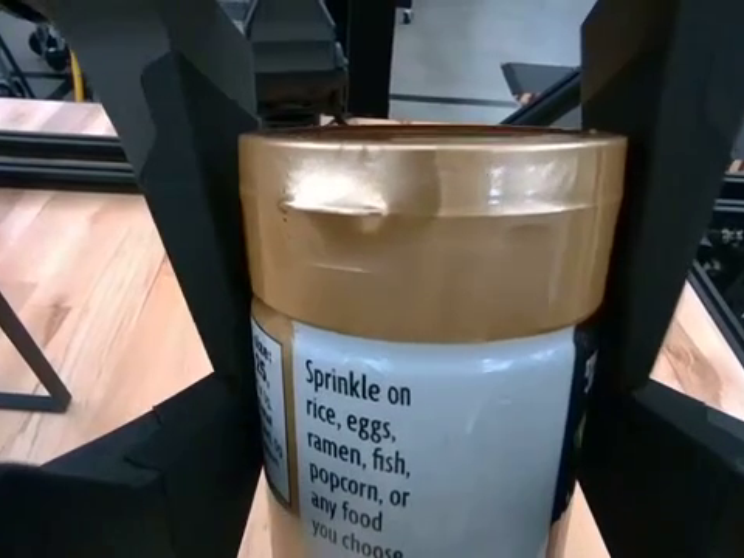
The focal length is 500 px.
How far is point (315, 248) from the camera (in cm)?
6.2
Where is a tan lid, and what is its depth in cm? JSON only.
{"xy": [430, 230], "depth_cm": 5.7}
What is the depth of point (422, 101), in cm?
232.5
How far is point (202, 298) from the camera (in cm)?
7.9
